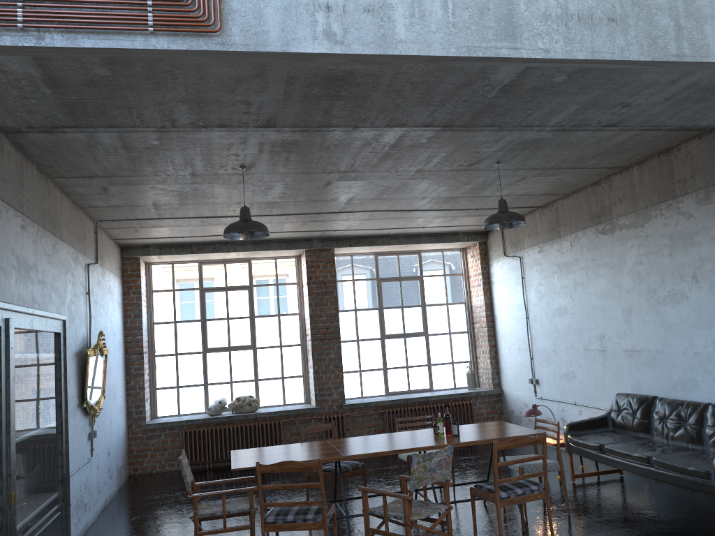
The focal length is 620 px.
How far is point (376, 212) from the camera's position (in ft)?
31.4

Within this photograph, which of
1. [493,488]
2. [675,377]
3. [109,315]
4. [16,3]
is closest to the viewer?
[16,3]

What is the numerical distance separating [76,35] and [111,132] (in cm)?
256

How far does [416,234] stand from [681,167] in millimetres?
5523

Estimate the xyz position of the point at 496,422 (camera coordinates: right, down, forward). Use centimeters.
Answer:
(160, 179, 716)

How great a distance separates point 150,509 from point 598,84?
23.7 feet

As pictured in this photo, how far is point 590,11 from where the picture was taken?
11.6 feet

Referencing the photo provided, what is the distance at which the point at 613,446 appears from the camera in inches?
270

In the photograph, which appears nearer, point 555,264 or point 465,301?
point 555,264

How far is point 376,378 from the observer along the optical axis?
482 inches

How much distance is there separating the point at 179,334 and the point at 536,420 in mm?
7065

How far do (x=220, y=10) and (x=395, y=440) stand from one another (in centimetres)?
471

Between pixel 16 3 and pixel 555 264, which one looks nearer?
pixel 16 3

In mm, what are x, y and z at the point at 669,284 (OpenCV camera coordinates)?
(3659, 192, 7252)

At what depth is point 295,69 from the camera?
10.9ft

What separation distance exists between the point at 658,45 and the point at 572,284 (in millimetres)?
6088

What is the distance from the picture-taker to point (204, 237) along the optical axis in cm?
1056

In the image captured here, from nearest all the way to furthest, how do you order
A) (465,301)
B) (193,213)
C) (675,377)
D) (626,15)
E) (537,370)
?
(626,15), (675,377), (193,213), (537,370), (465,301)

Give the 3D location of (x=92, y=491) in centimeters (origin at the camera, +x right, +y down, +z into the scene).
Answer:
(-328, 277, 766)

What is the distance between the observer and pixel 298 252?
1172 centimetres

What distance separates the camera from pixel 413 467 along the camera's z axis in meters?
5.05

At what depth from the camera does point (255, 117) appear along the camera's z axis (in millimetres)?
3974

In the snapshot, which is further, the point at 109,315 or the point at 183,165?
the point at 109,315
